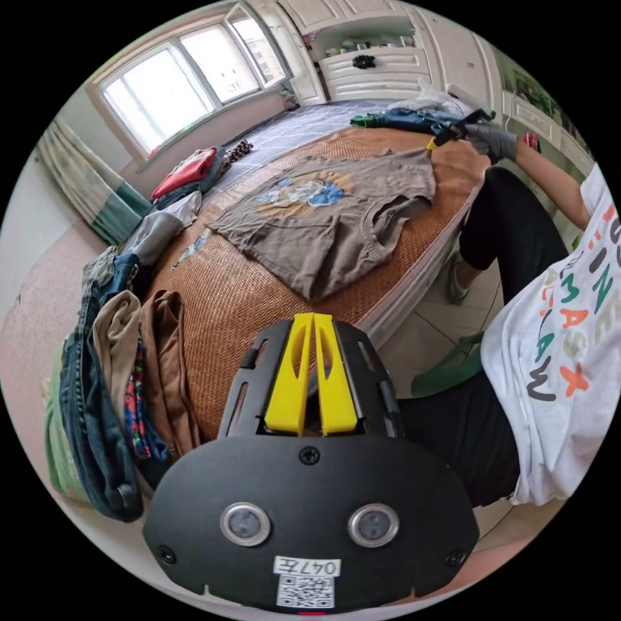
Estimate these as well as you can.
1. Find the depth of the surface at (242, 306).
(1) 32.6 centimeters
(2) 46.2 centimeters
1
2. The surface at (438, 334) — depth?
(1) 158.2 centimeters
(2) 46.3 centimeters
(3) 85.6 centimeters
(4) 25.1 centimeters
3
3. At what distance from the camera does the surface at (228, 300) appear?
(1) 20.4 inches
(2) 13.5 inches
2
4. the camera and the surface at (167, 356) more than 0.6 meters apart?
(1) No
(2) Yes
1
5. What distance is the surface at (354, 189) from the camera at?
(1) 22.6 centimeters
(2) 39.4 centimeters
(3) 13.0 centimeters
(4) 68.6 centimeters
2
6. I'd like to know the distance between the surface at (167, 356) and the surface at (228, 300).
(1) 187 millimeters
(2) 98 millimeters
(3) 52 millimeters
1
